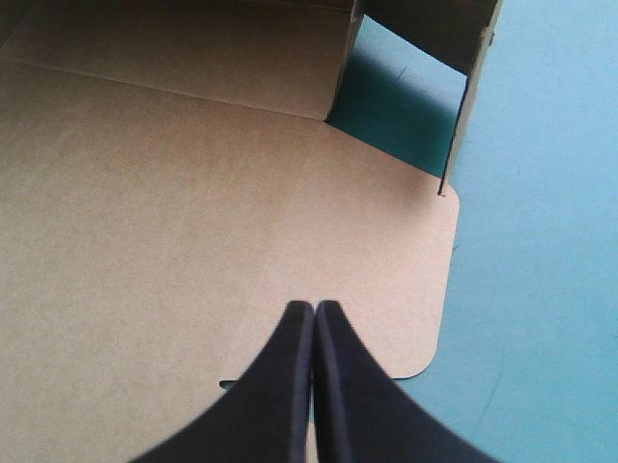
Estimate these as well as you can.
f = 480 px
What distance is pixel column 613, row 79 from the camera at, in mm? 337 millimetres.
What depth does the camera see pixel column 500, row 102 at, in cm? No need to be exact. 33 centimetres.
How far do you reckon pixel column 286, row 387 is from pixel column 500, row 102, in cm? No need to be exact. Around 30 centimetres, point to point.
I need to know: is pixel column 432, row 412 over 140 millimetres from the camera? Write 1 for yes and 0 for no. 1
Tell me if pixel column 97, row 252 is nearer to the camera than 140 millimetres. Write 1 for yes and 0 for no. 0
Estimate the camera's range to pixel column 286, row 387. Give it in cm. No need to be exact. It's roughly 8 centimetres from the lens.
